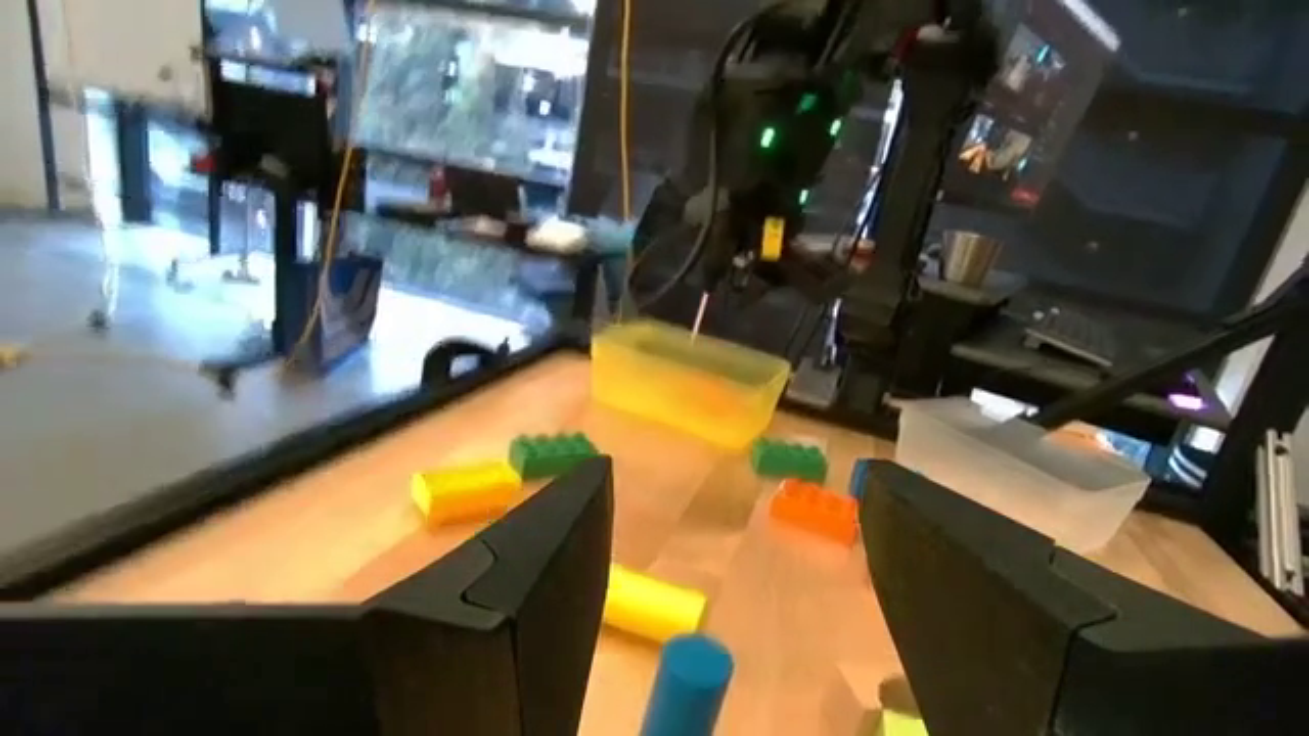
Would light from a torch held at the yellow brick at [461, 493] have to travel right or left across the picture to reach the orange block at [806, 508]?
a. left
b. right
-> b. right
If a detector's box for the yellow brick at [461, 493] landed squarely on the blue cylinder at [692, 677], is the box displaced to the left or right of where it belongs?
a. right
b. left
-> a. right
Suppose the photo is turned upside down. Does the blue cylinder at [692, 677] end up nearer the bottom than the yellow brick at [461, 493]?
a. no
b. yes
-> a. no
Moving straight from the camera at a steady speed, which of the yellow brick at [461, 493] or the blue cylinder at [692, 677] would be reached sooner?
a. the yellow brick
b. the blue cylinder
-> b. the blue cylinder
